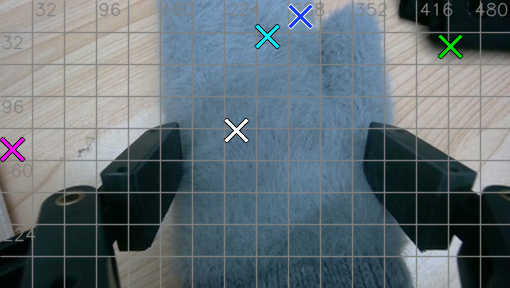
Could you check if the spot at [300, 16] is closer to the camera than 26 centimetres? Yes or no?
yes
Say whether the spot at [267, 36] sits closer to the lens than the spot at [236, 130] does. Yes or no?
no
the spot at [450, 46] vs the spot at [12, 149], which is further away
spot at [450, 46]
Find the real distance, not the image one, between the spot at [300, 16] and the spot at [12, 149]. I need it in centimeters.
15.6
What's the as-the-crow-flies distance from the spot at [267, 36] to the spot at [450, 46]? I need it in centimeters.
10.4
